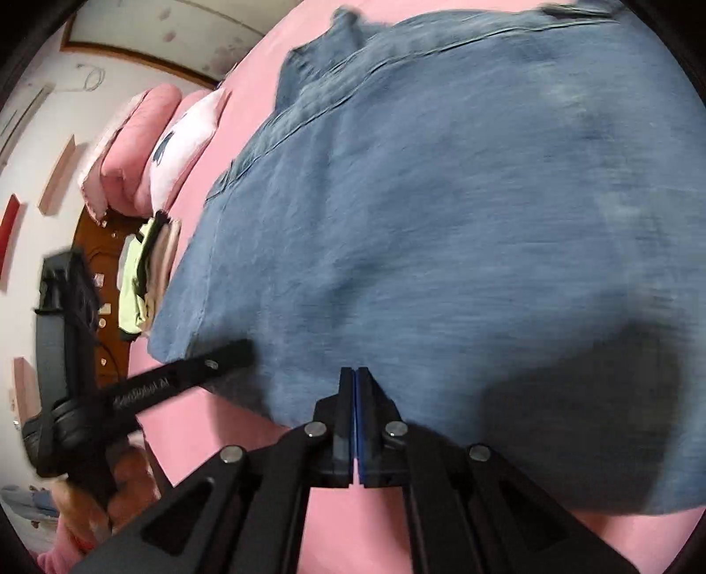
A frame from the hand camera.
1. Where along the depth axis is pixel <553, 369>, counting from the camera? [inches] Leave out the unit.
2.7
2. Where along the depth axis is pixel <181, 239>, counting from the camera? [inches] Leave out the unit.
18.8
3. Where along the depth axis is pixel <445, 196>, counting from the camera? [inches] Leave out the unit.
4.0
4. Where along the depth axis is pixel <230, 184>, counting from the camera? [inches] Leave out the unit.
9.5
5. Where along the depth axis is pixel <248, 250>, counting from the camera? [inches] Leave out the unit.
7.4
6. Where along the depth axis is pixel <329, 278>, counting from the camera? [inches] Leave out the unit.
5.1
